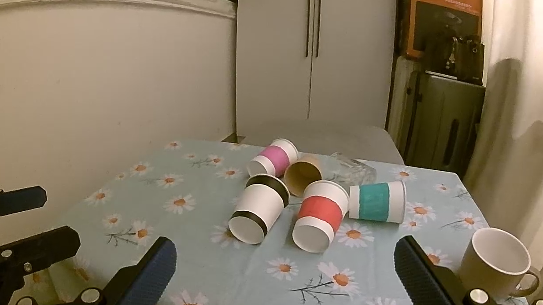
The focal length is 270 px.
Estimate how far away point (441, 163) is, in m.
1.13
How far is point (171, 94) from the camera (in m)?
1.14
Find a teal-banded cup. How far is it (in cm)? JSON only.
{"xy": [375, 202], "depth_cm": 40.2}
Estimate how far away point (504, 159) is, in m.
0.79
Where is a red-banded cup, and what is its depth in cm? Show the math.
Location: (324, 207)
Edges: (310, 252), (331, 181)
Apparent size = √((331 - 310)² + (252 - 181)²) = 74 px
Real size ≈ 10.9 cm
Distance = focal length · real size / apparent size = 270 · 10.9 / 74 = 39.8 cm
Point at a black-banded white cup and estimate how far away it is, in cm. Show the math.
Location: (263, 202)
Edges: (244, 242), (275, 177)
Apparent size = √((275 - 244)² + (242 - 177)²) = 72 px
Real size ≈ 10.9 cm
Distance = focal length · real size / apparent size = 270 · 10.9 / 72 = 40.9 cm
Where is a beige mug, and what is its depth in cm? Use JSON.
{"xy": [483, 265], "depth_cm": 23.7}
